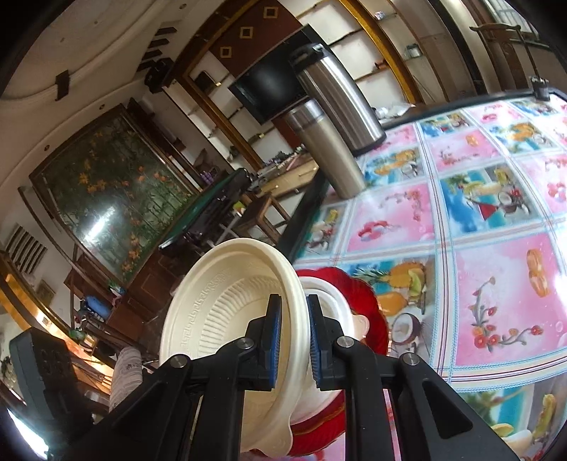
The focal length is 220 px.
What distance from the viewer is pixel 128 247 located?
225.4cm

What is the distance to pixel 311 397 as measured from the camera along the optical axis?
11.6 centimetres

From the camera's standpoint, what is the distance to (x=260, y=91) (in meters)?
2.029

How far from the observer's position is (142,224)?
8.045 ft

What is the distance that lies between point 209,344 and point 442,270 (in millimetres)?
235

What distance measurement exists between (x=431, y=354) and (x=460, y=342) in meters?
0.029

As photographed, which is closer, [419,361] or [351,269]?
[419,361]

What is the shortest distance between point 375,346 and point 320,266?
0.174 meters

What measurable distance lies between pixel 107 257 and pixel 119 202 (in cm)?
74.1

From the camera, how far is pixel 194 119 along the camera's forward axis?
252.7cm

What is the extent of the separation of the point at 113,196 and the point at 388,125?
10.147 ft

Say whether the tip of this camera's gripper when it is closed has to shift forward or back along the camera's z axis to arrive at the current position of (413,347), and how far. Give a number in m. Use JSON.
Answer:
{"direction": "forward", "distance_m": 0.025}

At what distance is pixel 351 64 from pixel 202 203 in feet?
6.688

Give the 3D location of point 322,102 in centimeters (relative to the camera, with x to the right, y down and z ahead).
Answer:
(7.9, -33.6, 43.7)

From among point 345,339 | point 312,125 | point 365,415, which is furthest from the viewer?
point 312,125

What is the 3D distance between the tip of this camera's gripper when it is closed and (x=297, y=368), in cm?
5.1

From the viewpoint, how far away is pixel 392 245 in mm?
252

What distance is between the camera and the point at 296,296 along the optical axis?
98 mm

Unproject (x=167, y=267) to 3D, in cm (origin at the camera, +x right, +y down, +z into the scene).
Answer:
(-157.5, 31.2, 250.3)

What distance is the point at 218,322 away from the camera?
17.6 cm

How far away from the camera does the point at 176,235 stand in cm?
158.2

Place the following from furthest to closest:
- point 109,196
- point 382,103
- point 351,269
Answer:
point 109,196 > point 382,103 > point 351,269

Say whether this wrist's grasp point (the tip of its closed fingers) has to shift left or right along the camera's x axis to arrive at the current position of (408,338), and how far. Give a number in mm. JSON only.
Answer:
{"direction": "right", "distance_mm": 107}

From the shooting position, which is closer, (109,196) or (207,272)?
(207,272)

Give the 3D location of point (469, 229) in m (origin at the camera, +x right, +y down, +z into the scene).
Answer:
(0.205, -0.016, 0.185)

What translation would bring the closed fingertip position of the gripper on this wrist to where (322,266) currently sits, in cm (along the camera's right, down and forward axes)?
(4.6, -0.5, 17.8)

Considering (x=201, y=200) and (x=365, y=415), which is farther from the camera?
(x=201, y=200)
